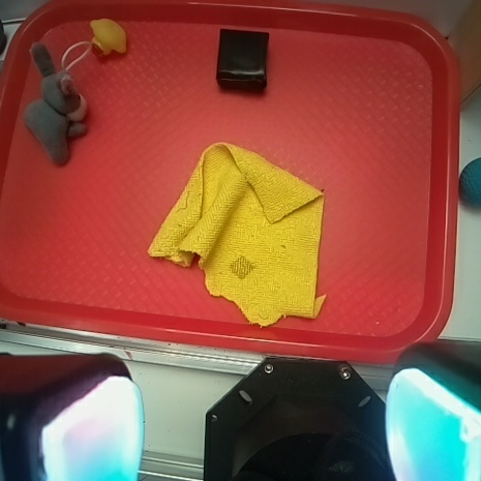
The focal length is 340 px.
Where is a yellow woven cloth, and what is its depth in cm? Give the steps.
Position in the image: (247, 233)
Edges: (181, 196), (317, 275)
Apparent span = sqrt((317 - 181)^2 + (275 - 196)^2) = 157 px
Real span ≈ 13.5 cm
Depth = focal length * real span / apparent span = 340 * 13.5 / 157 = 29.2 cm
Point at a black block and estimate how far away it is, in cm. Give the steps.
Position in the image: (243, 58)
Edges: (240, 90), (244, 31)
Apparent span = sqrt((244 - 240)^2 + (90 - 31)^2) = 59 px
Real span ≈ 5.1 cm
Depth = focal length * real span / apparent span = 340 * 5.1 / 59 = 29.4 cm
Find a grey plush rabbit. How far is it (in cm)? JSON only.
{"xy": [56, 109], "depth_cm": 27.8}
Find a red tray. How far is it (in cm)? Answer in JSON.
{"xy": [373, 321], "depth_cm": 29.3}
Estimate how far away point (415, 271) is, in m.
0.296
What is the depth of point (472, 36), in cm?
27.7
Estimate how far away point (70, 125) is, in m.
0.297
